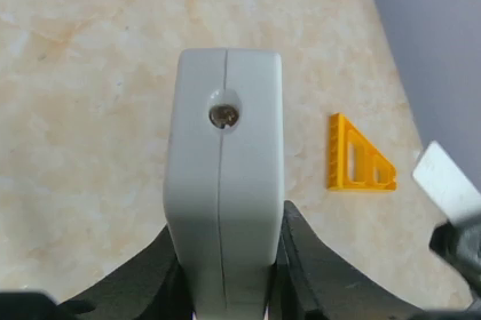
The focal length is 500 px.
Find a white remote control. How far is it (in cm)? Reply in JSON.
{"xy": [227, 159], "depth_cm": 8.4}
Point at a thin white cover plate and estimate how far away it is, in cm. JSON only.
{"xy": [449, 183], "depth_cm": 22.1}
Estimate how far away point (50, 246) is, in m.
0.34
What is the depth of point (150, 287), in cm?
8.6
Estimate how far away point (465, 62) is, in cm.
74.7
